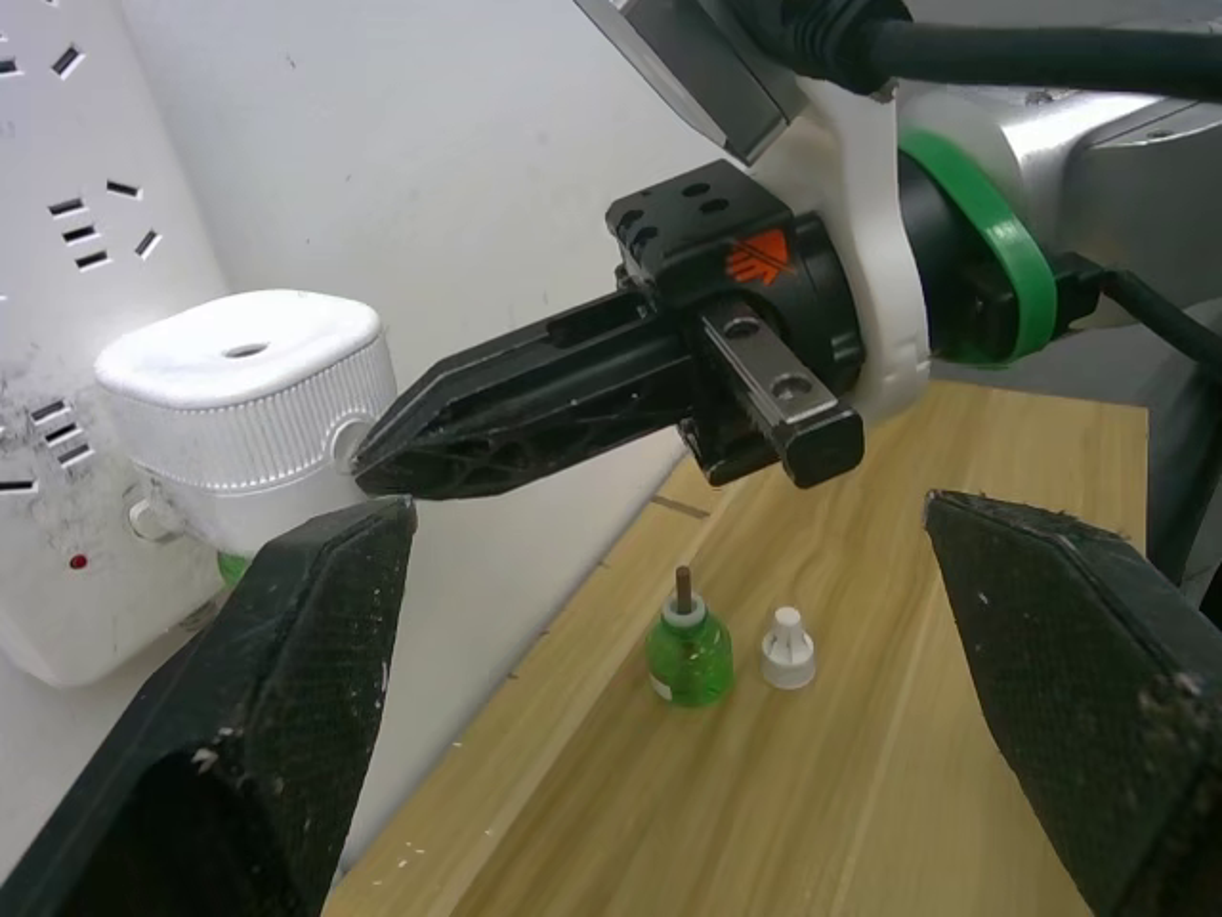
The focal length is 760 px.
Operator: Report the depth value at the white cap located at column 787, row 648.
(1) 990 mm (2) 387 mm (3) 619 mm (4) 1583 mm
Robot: (2)
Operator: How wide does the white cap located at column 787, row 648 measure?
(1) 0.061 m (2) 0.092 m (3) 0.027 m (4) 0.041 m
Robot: (3)
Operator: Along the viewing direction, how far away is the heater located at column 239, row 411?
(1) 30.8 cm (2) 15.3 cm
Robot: (2)
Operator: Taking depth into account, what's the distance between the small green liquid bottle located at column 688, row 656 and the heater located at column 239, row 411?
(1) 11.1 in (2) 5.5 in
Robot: (1)
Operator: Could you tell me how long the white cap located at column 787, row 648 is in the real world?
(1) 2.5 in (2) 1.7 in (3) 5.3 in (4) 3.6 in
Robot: (2)
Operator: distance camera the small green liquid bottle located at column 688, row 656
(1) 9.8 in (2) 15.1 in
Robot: (2)
